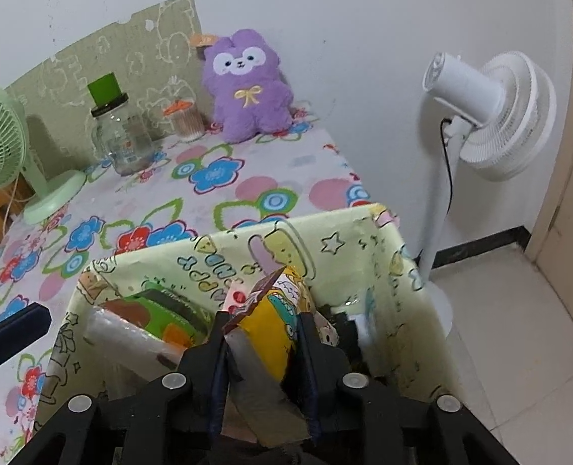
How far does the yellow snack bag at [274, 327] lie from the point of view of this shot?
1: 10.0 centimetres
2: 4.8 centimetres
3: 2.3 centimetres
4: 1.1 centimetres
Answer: 1
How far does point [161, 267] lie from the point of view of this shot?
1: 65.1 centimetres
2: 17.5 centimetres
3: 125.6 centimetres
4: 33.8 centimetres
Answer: 2
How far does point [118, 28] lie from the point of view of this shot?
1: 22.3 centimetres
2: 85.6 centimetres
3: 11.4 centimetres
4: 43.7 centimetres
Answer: 4
